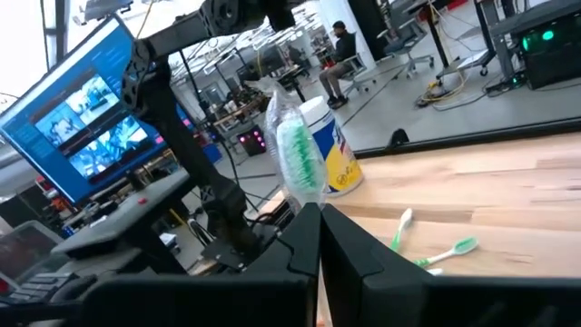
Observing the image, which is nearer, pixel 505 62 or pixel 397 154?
pixel 397 154

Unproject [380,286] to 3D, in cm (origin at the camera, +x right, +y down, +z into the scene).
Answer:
(1.6, 2.2, 5.3)

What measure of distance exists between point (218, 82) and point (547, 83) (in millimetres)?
4692

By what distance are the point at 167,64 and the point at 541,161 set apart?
63.0 centimetres

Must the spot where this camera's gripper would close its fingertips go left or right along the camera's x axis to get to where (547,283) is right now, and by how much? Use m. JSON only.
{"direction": "right", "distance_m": 0.019}

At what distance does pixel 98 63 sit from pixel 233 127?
491.0cm

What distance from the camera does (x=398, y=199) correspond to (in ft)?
1.82

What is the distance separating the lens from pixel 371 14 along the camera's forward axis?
5499mm

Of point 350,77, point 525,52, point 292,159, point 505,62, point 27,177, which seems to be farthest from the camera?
point 350,77

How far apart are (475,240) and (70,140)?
4.255ft

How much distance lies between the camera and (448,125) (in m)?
2.70

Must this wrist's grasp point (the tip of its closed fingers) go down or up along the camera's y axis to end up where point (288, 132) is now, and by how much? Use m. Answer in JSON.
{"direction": "up", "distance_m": 0.031}

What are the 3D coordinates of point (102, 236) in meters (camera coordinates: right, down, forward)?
(-0.614, 0.235, 0.949)

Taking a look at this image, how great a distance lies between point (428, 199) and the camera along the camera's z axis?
0.51 meters

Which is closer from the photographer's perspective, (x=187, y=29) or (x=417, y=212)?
(x=187, y=29)

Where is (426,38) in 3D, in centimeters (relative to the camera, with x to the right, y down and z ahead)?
(233.8, -217.1, 504.8)

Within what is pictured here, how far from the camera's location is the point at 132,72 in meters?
0.49

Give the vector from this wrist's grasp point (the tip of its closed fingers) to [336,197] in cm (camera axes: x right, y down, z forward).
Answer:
(9.5, 5.9, 57.4)

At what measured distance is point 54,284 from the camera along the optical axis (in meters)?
0.89

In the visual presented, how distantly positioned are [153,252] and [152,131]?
41.4cm

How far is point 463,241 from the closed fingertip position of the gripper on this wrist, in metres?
0.36

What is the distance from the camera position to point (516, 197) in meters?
0.41

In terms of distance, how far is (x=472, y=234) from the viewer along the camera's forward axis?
397 millimetres

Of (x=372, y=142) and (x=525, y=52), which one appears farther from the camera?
(x=372, y=142)

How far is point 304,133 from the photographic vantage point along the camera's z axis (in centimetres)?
11.7

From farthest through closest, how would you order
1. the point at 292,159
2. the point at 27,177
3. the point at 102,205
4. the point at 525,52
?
the point at 27,177 > the point at 525,52 > the point at 102,205 > the point at 292,159

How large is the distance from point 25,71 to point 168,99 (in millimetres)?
3683
